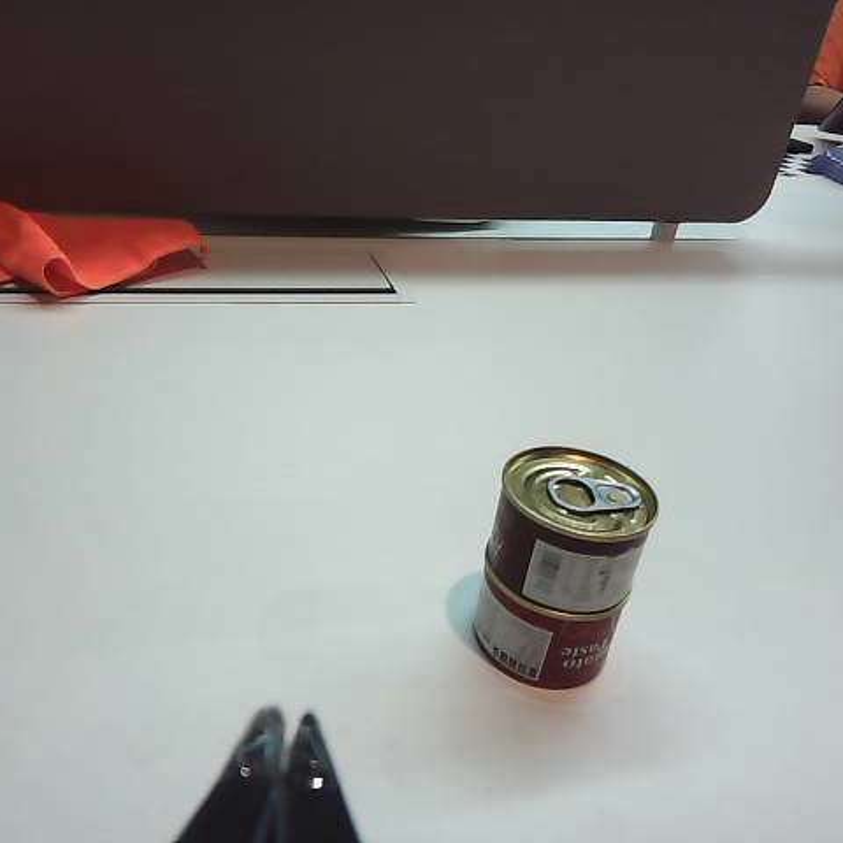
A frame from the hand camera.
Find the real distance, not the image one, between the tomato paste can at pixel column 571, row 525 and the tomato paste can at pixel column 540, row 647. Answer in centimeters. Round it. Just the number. 5
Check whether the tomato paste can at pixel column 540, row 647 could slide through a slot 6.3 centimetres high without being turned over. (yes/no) Yes.
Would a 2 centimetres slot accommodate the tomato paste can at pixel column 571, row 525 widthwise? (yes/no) No.
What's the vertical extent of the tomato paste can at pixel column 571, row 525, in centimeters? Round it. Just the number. 8
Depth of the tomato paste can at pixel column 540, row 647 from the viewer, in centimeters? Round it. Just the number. 29
